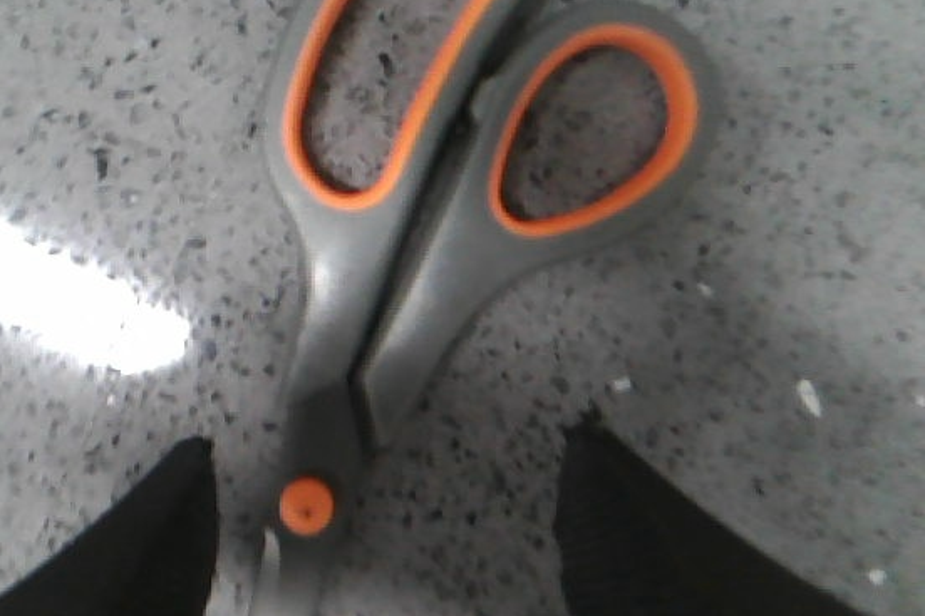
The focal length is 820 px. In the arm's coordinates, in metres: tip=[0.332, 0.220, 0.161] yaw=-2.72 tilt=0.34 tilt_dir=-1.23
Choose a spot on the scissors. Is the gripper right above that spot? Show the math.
Scissors: at (386, 308)
Where the gripper would land: (392, 436)
Gap right in the picture ≈ -0.001 m
Gap up in the picture ≈ 0.025 m
Picture right, in the arm's axes = (cos(yaw), sin(yaw)) = (cos(-2.72), sin(-2.72)) = (-0.912, -0.409)
Picture up, in the arm's axes = (-sin(yaw), cos(yaw)) = (0.409, -0.912)
Move = gap right · picture right + gap up · picture up = -0.001 · (-0.912, -0.409) + 0.025 · (0.409, -0.912) = (0.011, -0.022) m
Target = tip + move = (0.332, 0.220) + (0.011, -0.022) = (0.343, 0.198) m
Distance to move = √(0.011² + (-0.022)²) = 0.025 m
Lined up (within 0.02 m)? 0.025 ≥ 0.02, so no
